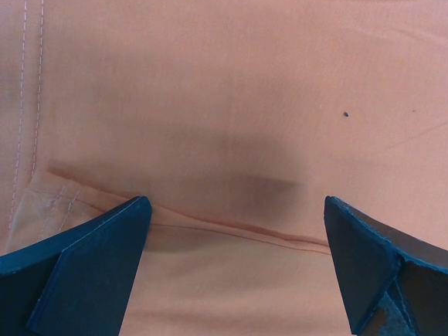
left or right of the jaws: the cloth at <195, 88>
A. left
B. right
A
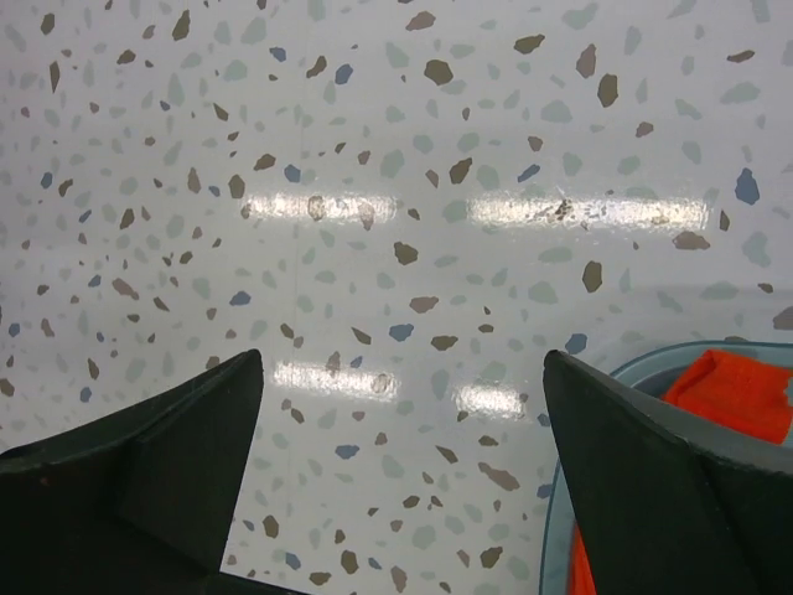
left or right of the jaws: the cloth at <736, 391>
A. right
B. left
A
